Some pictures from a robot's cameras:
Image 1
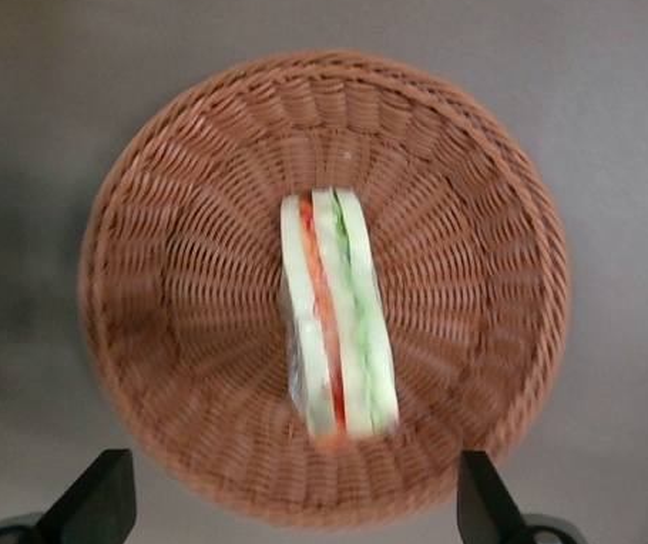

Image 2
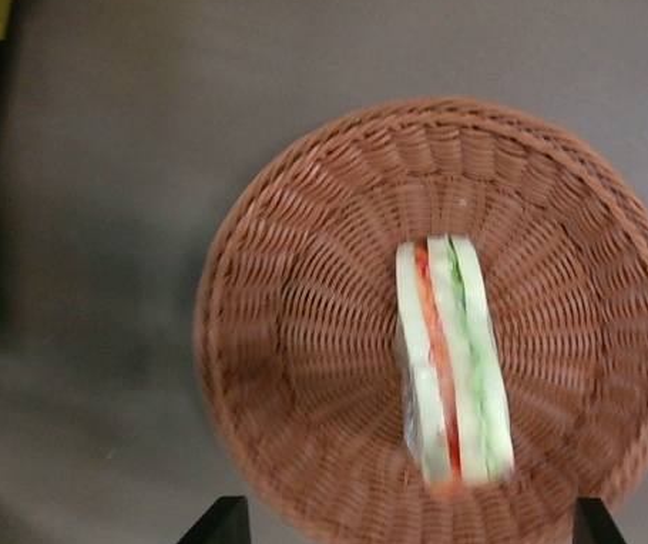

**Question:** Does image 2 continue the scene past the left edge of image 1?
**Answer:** yes

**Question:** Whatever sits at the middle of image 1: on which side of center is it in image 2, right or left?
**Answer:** right

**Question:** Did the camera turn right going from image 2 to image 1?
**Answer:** yes

